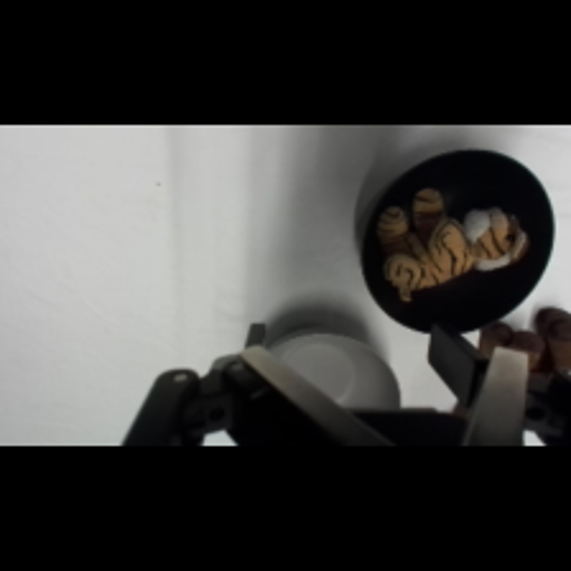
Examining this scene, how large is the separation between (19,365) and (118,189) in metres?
0.280

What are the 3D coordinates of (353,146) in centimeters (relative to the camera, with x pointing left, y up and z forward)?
(-6.9, 14.8, 31.9)

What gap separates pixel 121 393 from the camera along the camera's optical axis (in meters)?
0.416

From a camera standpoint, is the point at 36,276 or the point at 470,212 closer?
the point at 470,212

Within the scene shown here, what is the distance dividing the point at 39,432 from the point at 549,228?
25.92 inches

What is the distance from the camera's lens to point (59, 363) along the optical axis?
15.97 inches

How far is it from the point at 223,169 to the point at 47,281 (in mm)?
257

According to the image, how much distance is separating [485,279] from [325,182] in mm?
194

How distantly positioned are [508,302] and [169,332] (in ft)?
1.226

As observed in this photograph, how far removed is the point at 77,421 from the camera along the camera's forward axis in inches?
16.98

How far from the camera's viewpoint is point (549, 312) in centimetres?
34.1

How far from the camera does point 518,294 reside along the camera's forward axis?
0.290m

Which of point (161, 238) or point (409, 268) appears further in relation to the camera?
point (161, 238)

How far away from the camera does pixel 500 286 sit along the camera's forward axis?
0.303m

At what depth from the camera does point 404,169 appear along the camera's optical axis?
0.324m

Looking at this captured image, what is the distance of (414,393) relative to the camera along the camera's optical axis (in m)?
0.402

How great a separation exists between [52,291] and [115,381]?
0.452 ft

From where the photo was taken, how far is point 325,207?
13.31 inches

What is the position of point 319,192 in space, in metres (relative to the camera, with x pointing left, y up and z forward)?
(-0.036, 0.105, 0.334)

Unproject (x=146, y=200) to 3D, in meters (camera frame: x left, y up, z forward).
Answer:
(0.156, 0.100, 0.343)

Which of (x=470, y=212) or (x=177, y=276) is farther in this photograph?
(x=177, y=276)
